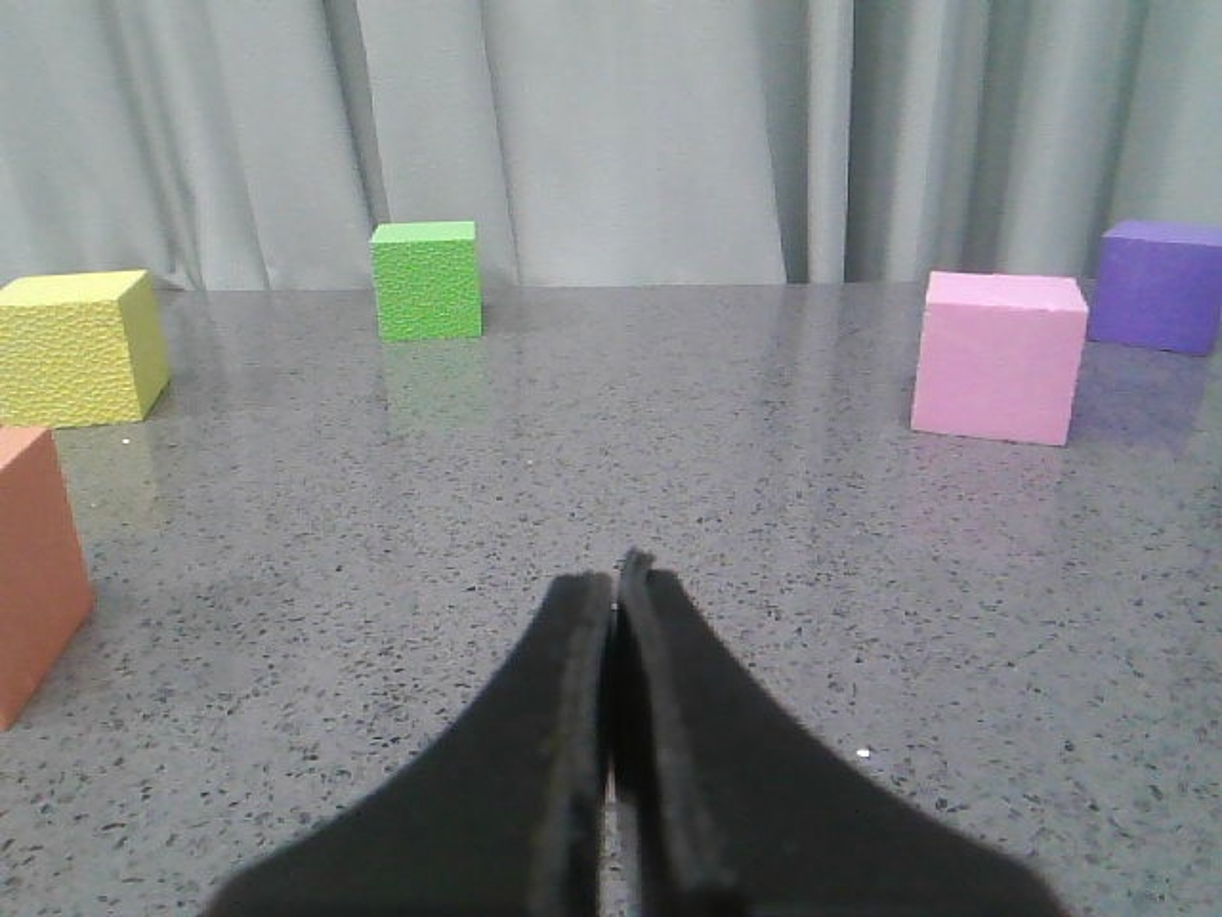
Input: Comparing closeness to the camera, which of these claims is a mistake: the orange cube seen at 44,577 is nearer or the yellow cube seen at 83,344 is nearer?
A. the yellow cube is nearer
B. the orange cube is nearer
Output: A. the yellow cube is nearer
Input: Suppose a caption reads 'the green cube seen at 426,276 appears on the right side of the yellow cube seen at 83,344'. Is the caption correct?
A. no
B. yes
Output: B. yes
Input: If a box is put right beside the green cube seen at 426,276 on its right-hand side in the picture, is it horizontally closer to the yellow cube seen at 83,344 than the green cube seen at 426,276 is?
A. no
B. yes
Output: A. no
Input: If a photographer sorted just the green cube seen at 426,276 and the orange cube seen at 44,577 into near and far layers, would the orange cube seen at 44,577 go in the foreground or the background?
A. the foreground
B. the background
Output: A. the foreground
